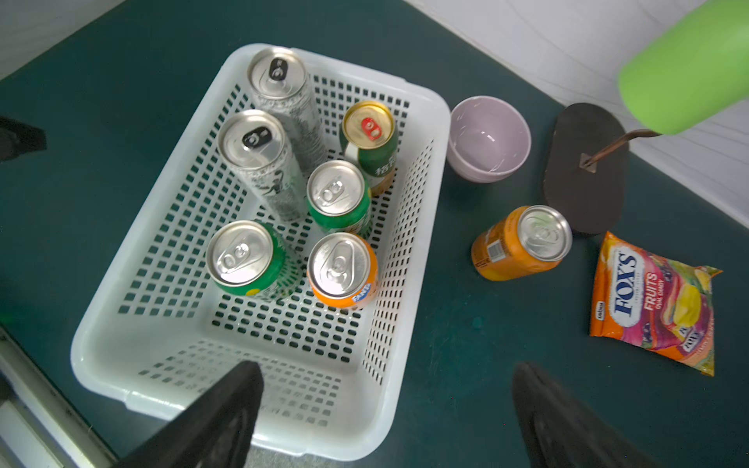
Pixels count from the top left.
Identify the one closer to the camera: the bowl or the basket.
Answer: basket
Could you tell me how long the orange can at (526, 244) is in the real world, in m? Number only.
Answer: 0.115
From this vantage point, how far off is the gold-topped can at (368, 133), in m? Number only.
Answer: 0.277
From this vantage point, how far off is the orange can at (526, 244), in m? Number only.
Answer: 0.266
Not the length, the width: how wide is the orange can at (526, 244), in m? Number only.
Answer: 0.065
